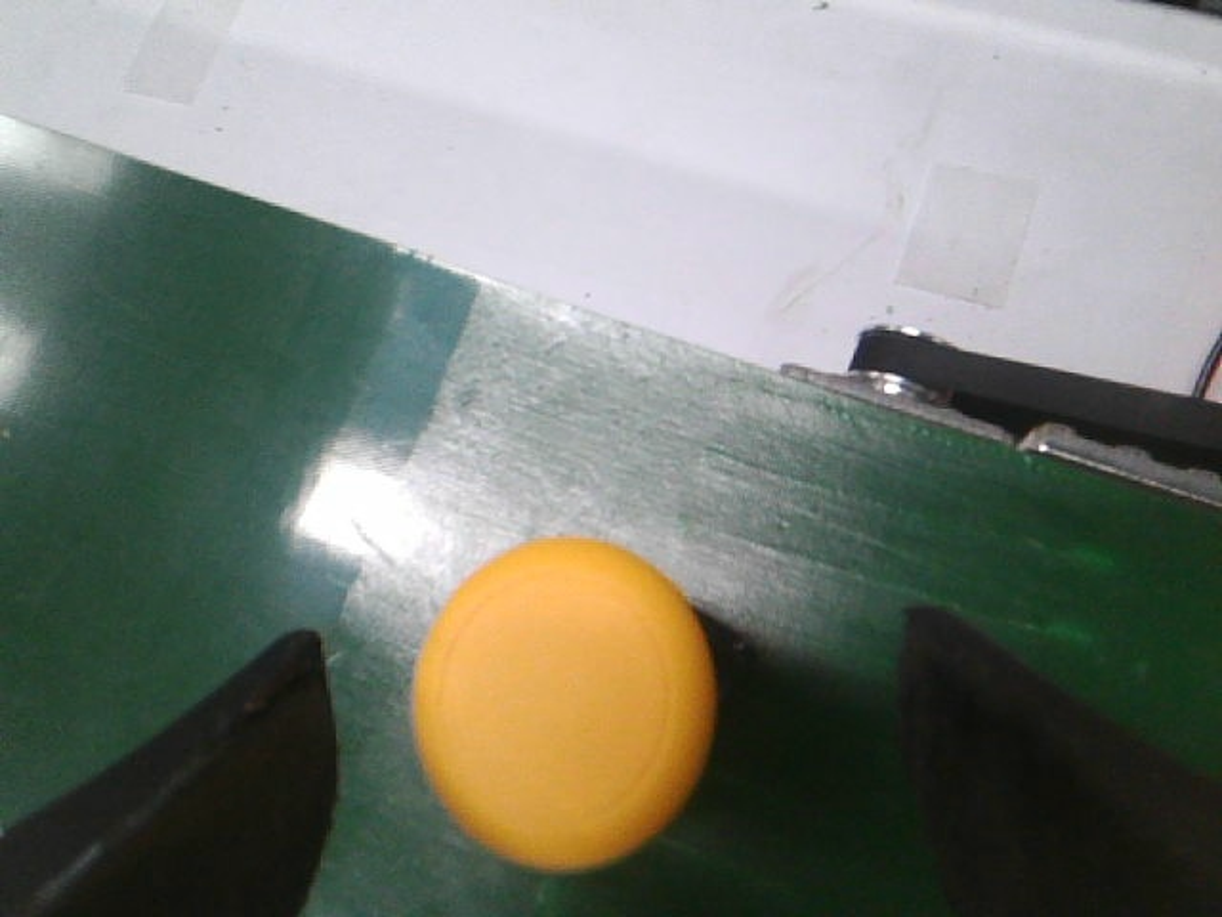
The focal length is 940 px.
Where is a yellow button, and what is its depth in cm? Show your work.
Pixel: (566, 692)
Edges: (476, 838), (655, 569)
Span in the image = sqrt((655 - 476)**2 + (838 - 569)**2) = 323 px
Actual span ~ 4.2 cm
Distance = focal length * actual span / span in the image = 940 * 4.2 / 323 = 12.2 cm
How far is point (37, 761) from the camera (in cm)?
20.2
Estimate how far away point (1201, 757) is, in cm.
16.9
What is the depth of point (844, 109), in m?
0.292
